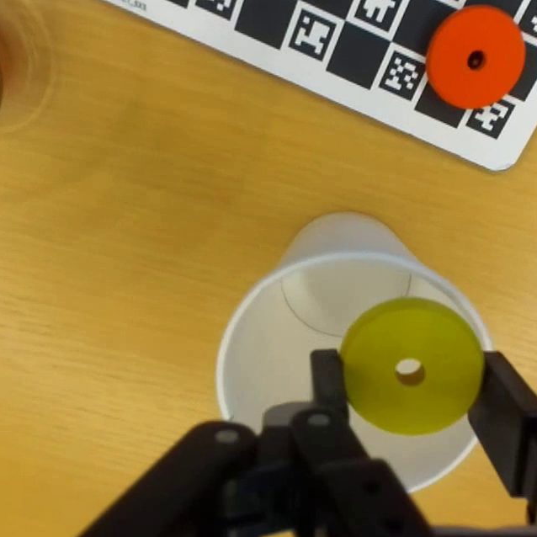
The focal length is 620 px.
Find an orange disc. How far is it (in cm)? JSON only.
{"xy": [475, 57], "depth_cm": 24.3}
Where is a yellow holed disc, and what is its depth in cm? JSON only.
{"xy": [412, 356], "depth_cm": 15.6}
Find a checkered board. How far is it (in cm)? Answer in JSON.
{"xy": [345, 47], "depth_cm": 24.9}
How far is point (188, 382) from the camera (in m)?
0.323
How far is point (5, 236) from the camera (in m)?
0.295
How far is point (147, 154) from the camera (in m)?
0.277
